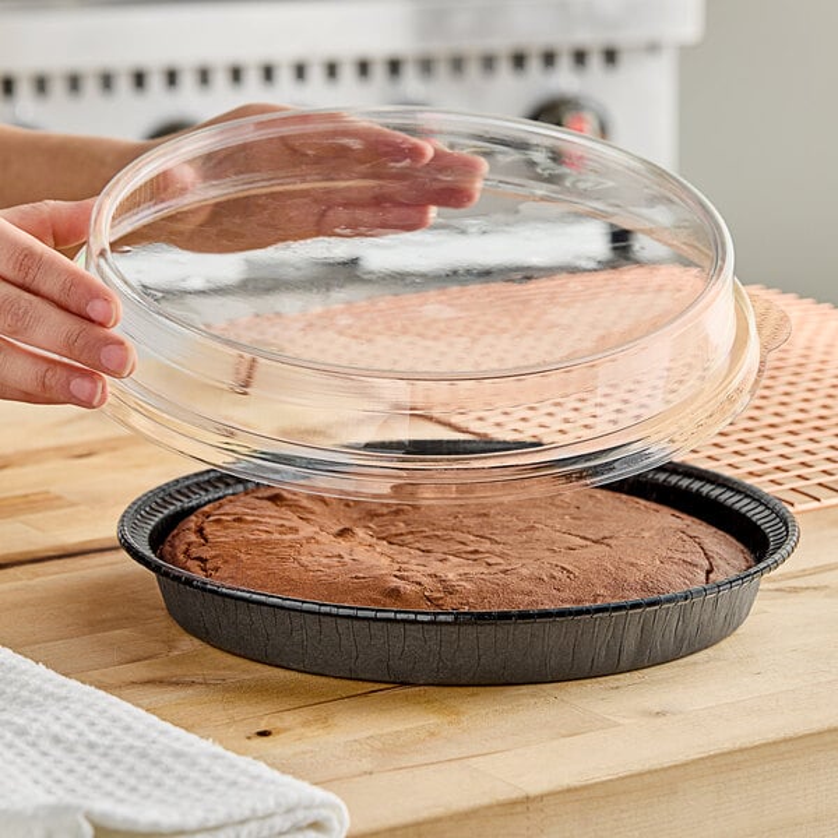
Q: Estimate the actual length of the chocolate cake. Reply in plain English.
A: Measured along its longest side, the chocolate cake is about 19.9 centimetres.
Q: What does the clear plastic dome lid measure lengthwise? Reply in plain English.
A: The longest side of the clear plastic dome lid is approximately 24.9 centimetres.
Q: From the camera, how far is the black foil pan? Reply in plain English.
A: The camera depth at the black foil pan is 75.0 centimetres.
